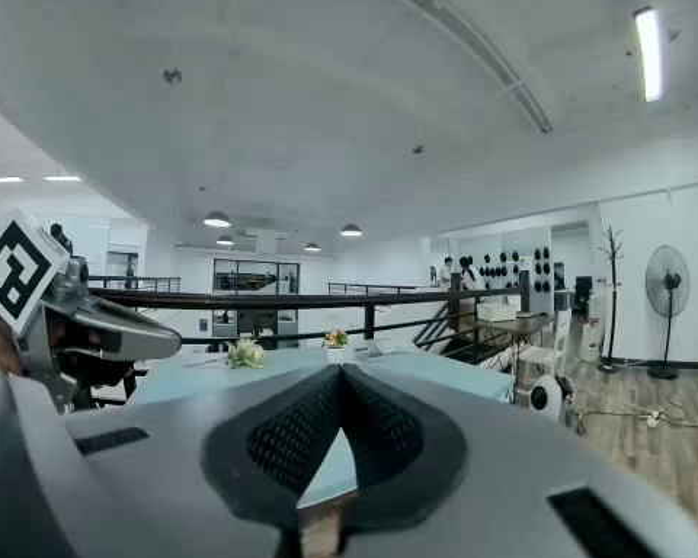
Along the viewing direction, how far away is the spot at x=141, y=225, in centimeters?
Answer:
394.2 cm
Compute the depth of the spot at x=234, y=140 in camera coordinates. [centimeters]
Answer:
294.8 cm
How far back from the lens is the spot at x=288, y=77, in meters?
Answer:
1.985 m
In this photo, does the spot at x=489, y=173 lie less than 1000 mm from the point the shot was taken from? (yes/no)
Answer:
no
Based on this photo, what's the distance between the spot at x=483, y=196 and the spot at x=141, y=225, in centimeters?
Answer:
729.9 cm
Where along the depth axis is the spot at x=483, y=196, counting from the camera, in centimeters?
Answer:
328.7 cm
